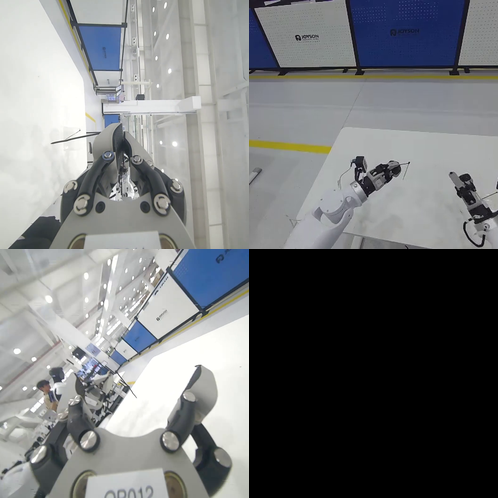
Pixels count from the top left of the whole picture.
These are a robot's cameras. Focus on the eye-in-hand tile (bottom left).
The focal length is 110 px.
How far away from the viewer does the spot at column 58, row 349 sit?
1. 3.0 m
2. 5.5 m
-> 2. 5.5 m
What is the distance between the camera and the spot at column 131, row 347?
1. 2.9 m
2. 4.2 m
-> 2. 4.2 m
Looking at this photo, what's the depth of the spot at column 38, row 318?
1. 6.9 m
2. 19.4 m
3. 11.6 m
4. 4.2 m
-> 4. 4.2 m
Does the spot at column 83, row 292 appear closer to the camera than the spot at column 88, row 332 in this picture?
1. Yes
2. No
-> 1. Yes
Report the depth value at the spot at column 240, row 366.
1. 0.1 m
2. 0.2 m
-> 2. 0.2 m
